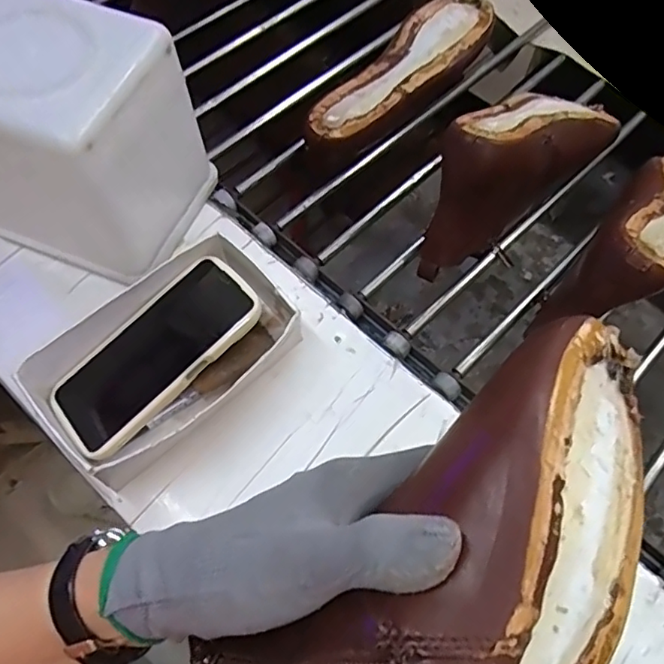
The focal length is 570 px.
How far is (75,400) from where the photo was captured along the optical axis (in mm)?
458

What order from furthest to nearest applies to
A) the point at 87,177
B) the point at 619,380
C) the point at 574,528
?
1. the point at 87,177
2. the point at 619,380
3. the point at 574,528

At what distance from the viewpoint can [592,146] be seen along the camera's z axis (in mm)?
592

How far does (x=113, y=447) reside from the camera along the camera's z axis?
410 millimetres

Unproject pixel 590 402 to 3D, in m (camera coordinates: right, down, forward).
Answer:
(0.102, 0.028, 0.220)

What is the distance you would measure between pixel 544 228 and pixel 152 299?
569mm

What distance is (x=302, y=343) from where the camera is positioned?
476 millimetres

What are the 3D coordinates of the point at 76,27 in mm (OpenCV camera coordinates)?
(-176, -211, 403)

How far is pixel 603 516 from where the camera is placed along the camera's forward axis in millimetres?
207

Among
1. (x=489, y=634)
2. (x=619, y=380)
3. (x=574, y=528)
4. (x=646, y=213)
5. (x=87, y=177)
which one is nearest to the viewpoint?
(x=489, y=634)

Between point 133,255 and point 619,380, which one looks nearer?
point 619,380

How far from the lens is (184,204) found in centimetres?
51.7

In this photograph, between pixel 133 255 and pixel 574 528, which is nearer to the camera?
pixel 574 528

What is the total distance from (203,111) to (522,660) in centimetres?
63.6

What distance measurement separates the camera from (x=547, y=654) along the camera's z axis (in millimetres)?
180

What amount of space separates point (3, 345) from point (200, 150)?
23.4cm

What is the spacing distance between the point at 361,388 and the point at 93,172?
254mm

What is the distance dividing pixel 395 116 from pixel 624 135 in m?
0.277

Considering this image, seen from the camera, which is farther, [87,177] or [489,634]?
[87,177]

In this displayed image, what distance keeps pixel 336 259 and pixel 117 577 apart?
0.574 m

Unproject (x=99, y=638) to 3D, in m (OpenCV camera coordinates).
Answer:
(-0.092, 0.121, 0.227)

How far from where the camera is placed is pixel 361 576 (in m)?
0.181

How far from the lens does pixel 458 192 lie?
1.670 feet
